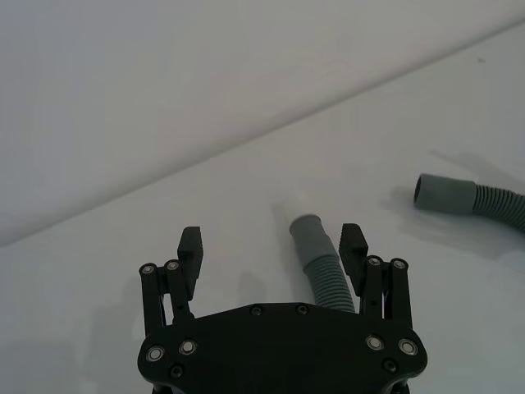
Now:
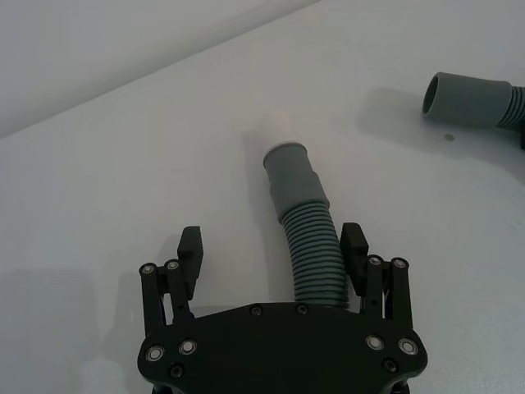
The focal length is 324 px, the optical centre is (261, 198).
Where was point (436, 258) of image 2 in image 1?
[429, 311]
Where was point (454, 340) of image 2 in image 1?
[442, 369]
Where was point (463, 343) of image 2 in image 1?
[448, 372]
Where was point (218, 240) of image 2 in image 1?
[273, 293]
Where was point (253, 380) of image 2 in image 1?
on the gripper
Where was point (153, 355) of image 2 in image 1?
on the gripper
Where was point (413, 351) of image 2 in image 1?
on the gripper
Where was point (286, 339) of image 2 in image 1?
on the gripper
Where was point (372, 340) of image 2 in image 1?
on the gripper
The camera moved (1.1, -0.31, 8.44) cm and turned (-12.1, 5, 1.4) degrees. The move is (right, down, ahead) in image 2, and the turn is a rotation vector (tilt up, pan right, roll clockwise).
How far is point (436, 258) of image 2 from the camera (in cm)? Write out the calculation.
Same point in image 1: (429, 311)
Lens distortion: small
With the camera's turn undone = (429, 311) rotated by (12.1, -5, -1.4) degrees = (389, 232)
Disparity in x = 389 - 436 = -47 px
Pixels from centre = 389 - 261 = 128 px
Depth = (focal length * move right - pixels from centre * move ahead) / disparity = (324 * 1.1 - 128 * 8.44) / (-47) = (356.4 - 1080.32) / (-47) = -723.92 / (-47) = 15.4 cm
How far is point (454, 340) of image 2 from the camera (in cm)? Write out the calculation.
Same point in image 1: (442, 369)
Lens distortion: small
With the camera's turn undone = (442, 369) rotated by (12.1, -5, -1.4) degrees = (397, 281)
Disparity in y = 281 - 340 = -59 px
Pixels from centre = 281 - 198 = 83 px
Depth = (focal length * move down - pixels from centre * move ahead) / disparity = (324 * (-0.31) - 83 * 8.44) / (-59) = (-100.44 - 700.52) / (-59) = -800.96 / (-59) = 13.6 cm
